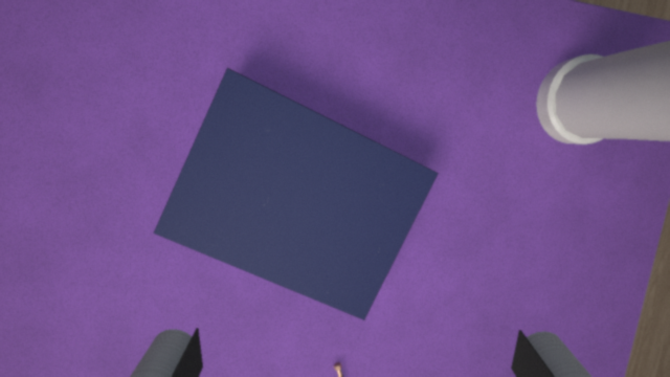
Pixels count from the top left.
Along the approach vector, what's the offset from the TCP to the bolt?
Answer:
21.8 centimetres from the fingertips.
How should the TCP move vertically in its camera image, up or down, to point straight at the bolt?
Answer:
Go down.
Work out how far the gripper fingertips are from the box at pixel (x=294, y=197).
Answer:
About 22.1 centimetres from the box.
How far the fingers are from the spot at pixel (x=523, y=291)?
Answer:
The gap is 36.9 centimetres.
